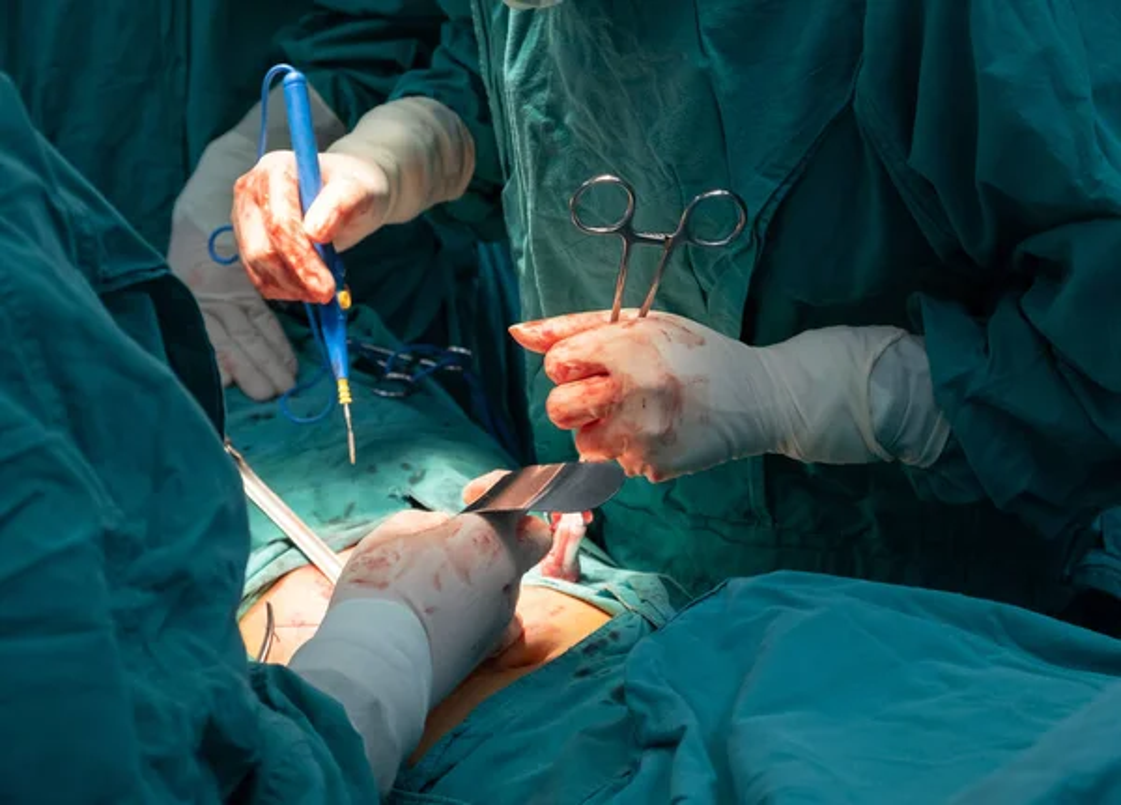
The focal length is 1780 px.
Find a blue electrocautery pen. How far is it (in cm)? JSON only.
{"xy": [326, 253], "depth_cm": 102.6}
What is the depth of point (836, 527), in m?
0.984
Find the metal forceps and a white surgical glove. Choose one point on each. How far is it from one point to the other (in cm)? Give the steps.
Metal forceps: at (651, 236), depth ≈ 87.2 cm
White surgical glove: at (735, 393), depth ≈ 87.0 cm
Difference across the image ≈ 8.7 cm
Depth difference = 87.2 − 87.0 = 0.2 cm
Distance = √(difference across the image² + depth difference²) = √(8.7² + 0.2²) = 8.7 cm
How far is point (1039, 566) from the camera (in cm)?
97.6
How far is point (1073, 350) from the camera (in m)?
0.797
